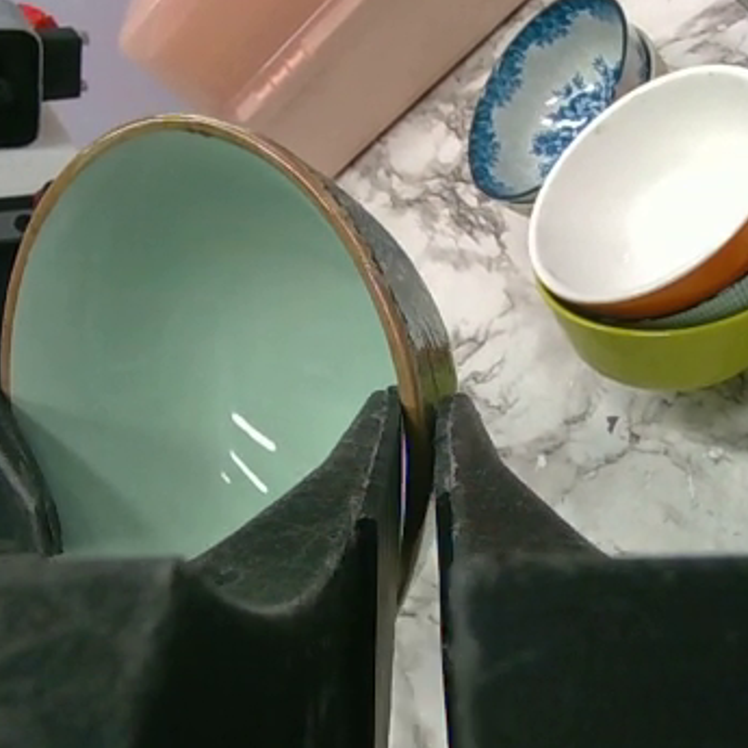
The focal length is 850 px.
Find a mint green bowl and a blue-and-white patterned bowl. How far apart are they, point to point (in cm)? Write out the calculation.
Mint green bowl: at (209, 308), depth ≈ 21.2 cm
Blue-and-white patterned bowl: at (579, 55), depth ≈ 47.7 cm
Difference in the image plane ≈ 19.0 cm
Depth difference = 47.7 - 21.2 = 26.5 cm
Distance = sqrt(difference in the image plane^2 + depth difference^2) = sqrt(19.0^2 + 26.5^2) = 32.6 cm
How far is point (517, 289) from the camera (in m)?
0.520
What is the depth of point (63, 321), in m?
0.206
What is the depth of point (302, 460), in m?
0.210
